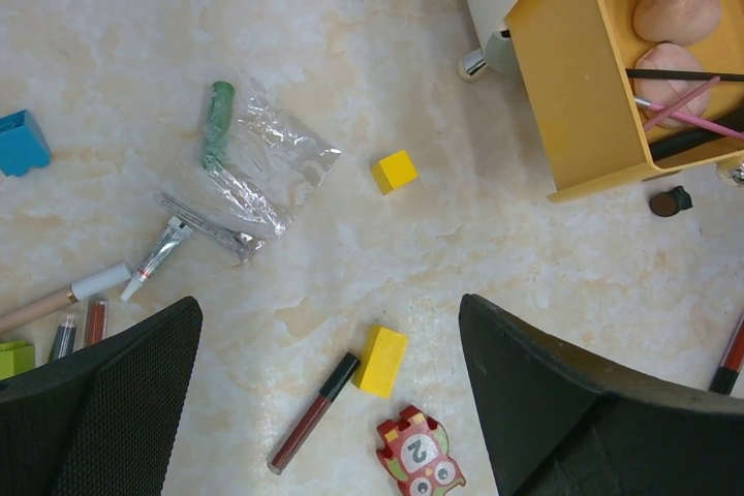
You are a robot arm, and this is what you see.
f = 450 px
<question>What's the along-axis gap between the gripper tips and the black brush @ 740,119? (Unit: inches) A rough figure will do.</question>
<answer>8 in or so.</answer>
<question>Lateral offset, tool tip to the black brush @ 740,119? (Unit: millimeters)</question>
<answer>That's 296 mm to the right.</answer>
